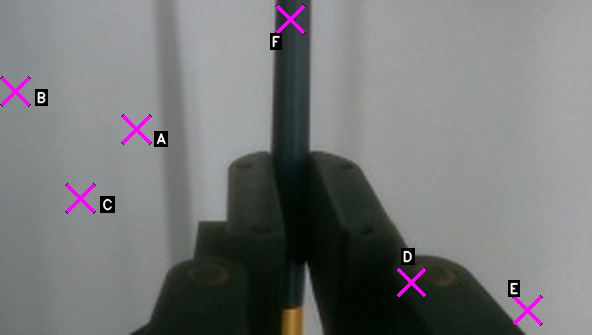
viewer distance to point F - 3 inches
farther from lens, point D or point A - Point A
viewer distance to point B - 6 inches
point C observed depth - 6 inches
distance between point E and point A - 6 inches
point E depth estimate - 8 inches
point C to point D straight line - 5 inches
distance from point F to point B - 4 inches
